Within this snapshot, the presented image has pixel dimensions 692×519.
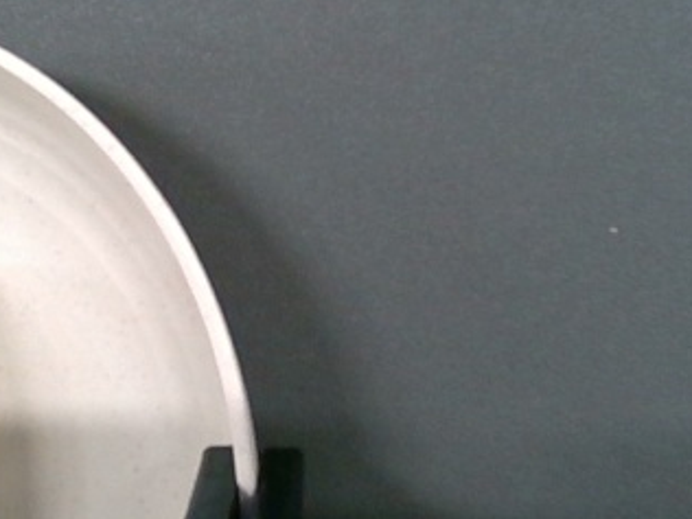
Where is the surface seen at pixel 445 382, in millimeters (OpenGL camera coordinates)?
(19, -24, -169)

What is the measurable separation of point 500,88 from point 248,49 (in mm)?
50

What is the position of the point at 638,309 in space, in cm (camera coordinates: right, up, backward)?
(5.4, -0.9, -16.3)

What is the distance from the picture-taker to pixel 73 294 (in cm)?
16.9

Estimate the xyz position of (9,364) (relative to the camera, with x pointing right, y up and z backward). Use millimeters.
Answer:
(-70, -22, -172)

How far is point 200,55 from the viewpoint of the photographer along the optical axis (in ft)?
0.56

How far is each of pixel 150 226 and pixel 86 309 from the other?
2.8cm

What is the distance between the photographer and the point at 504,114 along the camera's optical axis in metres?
0.16

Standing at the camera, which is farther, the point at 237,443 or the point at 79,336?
the point at 79,336

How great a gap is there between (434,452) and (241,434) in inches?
1.66

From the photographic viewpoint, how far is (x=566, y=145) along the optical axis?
0.531ft

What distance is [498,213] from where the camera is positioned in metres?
0.17

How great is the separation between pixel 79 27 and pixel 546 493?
133 millimetres

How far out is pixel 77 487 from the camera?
0.17m

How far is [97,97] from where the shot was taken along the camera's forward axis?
0.17 metres

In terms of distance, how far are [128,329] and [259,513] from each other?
5.0 cm

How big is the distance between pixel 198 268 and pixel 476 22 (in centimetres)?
7.1

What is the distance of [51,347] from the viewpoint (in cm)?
17.1

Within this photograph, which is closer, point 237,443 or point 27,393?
point 237,443

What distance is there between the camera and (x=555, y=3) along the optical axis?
0.16 metres
